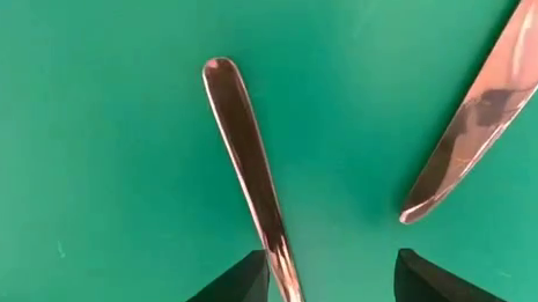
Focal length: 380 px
How far must the fingertips go to be at the copper spoon, in centimeters?
2.6 cm.
How far does the hand have to reach forward to get level with the copper knife, in centimeters?
1.6 cm.
To get my fingers lined up with the copper knife, which way and how far do I move sideways, in centimeters?
Right: 5.0 cm.
Teleop check: in the wrist view, should I jog up or down to line up with the copper knife, and how far, in centimeters?
Up: 4.5 cm.
